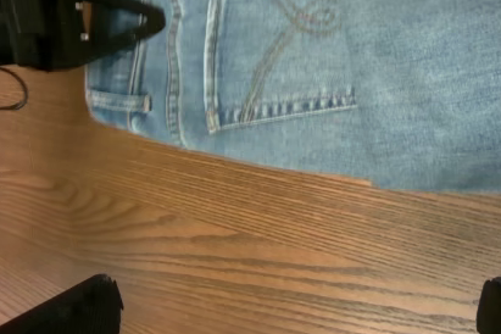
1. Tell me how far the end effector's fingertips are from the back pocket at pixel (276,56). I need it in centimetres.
Around 21.3cm.
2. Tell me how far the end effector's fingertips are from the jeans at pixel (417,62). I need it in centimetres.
Around 17.0cm.
